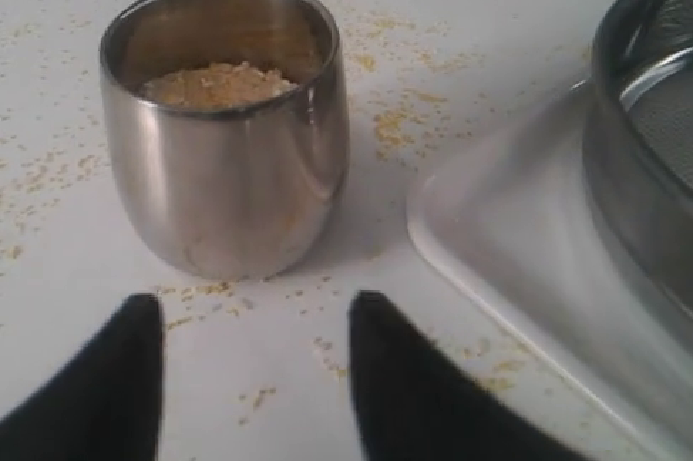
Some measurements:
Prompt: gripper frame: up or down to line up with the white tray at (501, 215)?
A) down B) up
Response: A)

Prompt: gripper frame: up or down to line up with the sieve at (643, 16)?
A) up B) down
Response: A)

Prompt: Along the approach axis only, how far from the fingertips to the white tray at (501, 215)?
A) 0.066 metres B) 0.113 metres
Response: B)

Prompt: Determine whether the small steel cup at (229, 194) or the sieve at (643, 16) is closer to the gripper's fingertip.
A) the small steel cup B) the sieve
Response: A)

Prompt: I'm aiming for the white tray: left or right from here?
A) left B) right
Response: B)

